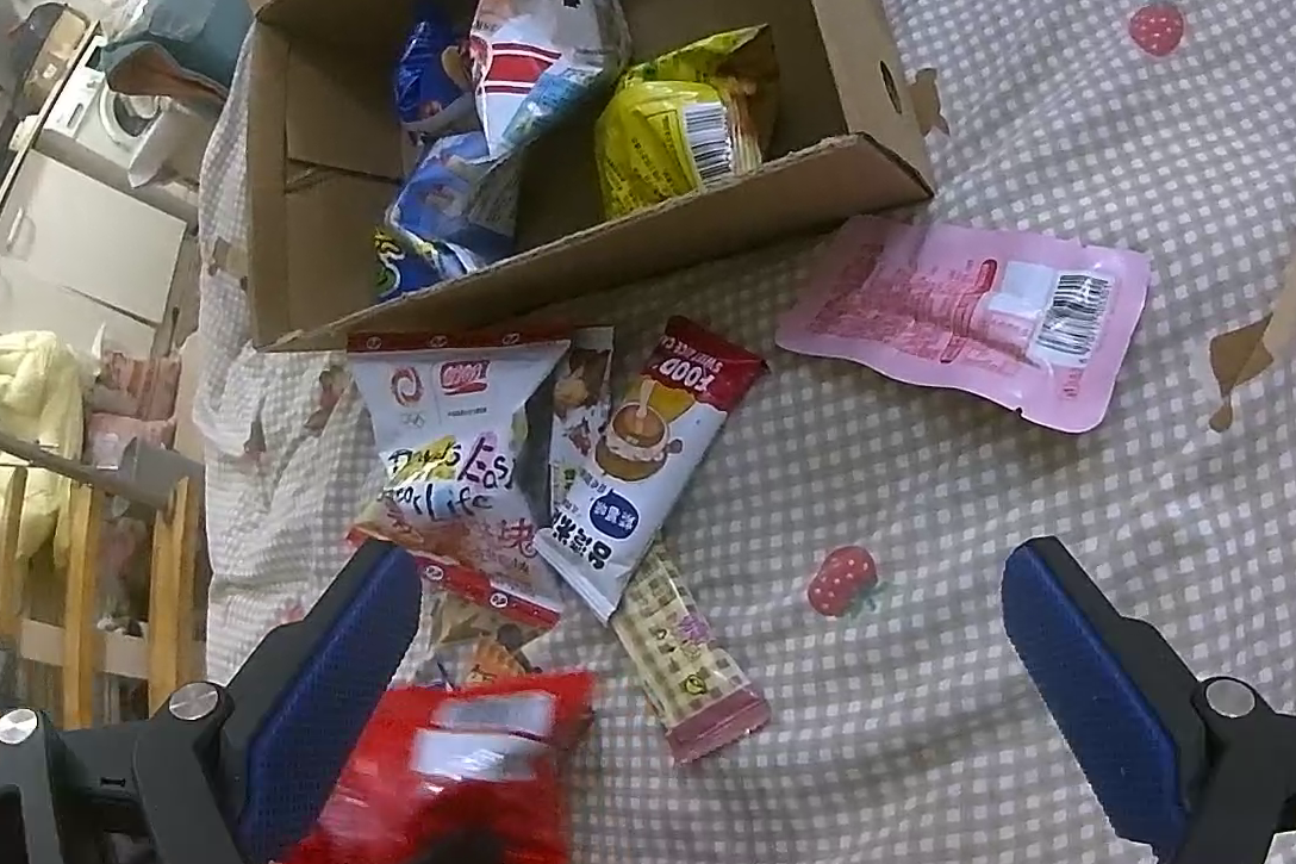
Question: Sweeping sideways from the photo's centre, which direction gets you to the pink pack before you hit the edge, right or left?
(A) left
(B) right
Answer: B

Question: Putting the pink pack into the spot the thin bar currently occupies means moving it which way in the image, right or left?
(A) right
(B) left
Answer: B

